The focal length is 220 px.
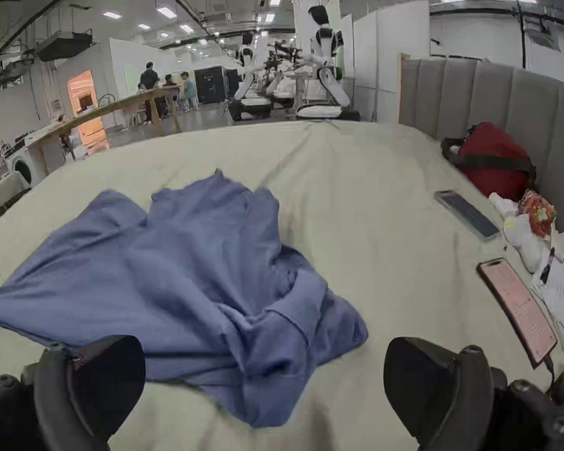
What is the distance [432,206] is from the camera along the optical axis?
346mm

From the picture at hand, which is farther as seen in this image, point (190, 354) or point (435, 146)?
point (435, 146)

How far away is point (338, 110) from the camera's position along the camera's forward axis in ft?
7.162

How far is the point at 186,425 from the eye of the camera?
0.377 feet

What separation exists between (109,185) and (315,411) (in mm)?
667

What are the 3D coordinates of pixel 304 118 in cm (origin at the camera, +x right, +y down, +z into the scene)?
(25.7, -116.5, 228.1)

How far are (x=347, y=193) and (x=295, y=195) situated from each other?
0.093m

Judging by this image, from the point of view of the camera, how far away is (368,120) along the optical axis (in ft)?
10.285

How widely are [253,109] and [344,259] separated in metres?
3.692

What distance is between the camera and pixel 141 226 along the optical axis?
29.5cm

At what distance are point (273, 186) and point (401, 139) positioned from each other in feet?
1.932

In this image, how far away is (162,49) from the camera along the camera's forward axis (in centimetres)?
522.8

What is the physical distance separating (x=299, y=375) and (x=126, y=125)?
7569 mm

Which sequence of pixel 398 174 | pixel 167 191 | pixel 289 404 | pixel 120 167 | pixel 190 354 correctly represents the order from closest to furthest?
pixel 289 404
pixel 190 354
pixel 167 191
pixel 398 174
pixel 120 167

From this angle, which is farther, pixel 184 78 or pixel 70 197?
pixel 184 78

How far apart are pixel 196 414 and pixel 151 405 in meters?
0.042

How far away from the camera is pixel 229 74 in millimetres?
6286

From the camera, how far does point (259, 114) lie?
11.304 feet

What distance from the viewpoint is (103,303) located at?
182 mm

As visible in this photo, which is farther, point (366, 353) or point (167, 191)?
point (167, 191)

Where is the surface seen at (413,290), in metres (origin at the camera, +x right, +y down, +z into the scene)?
(0.146, 0.069, 0.213)

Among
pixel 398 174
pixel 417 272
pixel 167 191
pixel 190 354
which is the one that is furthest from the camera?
pixel 398 174

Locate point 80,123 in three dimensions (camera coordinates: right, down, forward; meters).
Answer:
(-1.822, -0.980, 1.360)
